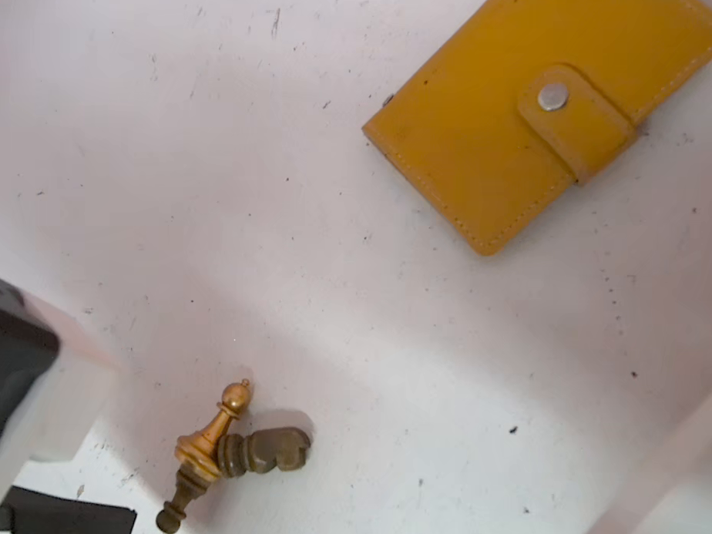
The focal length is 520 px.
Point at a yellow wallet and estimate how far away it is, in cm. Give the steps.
Position in the image: (530, 99)
Opposite edges: (475, 13), (618, 152)
Size in pixels = sqrt((618 - 475)**2 + (152 - 13)**2) = 199 px
Physical size ~ 7.9 cm
Depth = focal length * physical size / size in pixels = 520 * 7.9 / 199 = 20.6 cm
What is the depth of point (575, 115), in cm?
18.7
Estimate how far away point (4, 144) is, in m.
0.387
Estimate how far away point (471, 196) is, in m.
0.201
